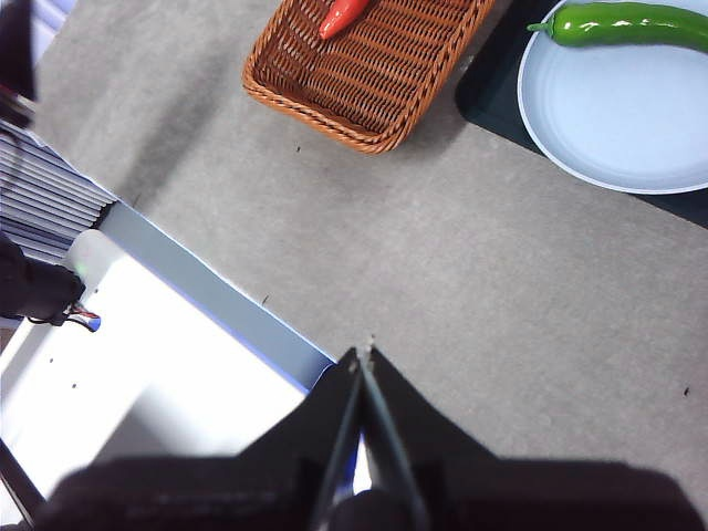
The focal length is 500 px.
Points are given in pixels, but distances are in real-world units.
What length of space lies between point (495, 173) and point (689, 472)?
25.7 cm

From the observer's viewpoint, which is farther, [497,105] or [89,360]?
[89,360]

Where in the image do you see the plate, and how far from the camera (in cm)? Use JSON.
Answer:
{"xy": [618, 121], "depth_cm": 39.3}

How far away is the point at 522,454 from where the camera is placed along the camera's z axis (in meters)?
0.364

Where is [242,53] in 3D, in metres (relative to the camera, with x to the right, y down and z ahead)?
(-0.138, -0.241, 0.574)

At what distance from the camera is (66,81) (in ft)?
2.257

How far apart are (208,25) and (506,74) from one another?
1.230ft

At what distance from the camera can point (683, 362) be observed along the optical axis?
0.342 meters

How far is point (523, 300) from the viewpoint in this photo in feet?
1.283

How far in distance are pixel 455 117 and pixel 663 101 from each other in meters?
0.162

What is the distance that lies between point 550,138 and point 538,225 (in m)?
0.070

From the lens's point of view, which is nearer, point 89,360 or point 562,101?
point 562,101

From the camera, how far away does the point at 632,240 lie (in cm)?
37.3

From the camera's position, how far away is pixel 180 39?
0.621m

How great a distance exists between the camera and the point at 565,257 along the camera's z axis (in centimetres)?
38.8

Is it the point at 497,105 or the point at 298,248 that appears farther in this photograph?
the point at 298,248

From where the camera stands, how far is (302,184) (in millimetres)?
497

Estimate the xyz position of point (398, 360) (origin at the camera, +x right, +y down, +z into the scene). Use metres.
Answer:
(0.030, 0.080, 0.416)
